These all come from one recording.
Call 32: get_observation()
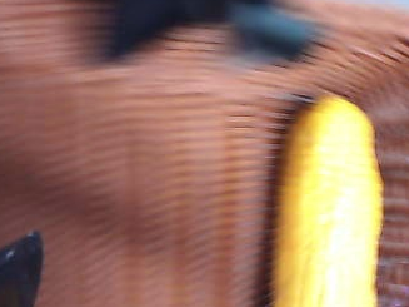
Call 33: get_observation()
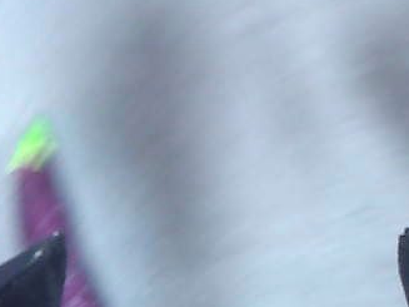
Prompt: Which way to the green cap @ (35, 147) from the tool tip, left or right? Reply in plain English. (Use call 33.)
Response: For alignment with the green cap @ (35, 147), the direction of travel is left.

